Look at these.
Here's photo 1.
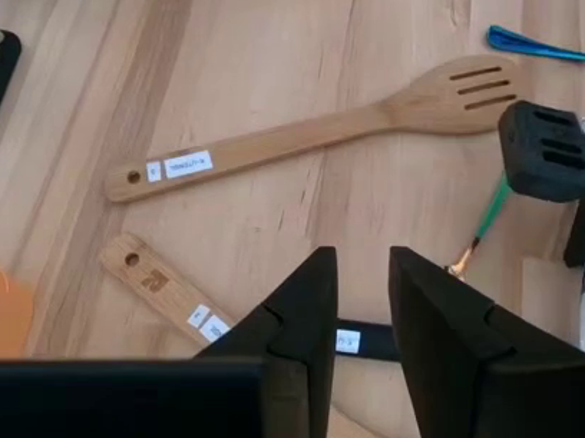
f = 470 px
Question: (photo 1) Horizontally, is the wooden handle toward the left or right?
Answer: left

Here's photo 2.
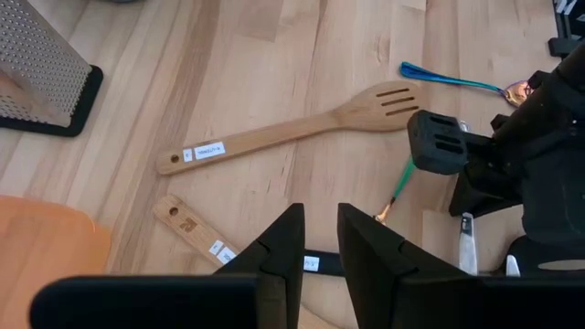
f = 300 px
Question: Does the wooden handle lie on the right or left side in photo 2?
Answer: left

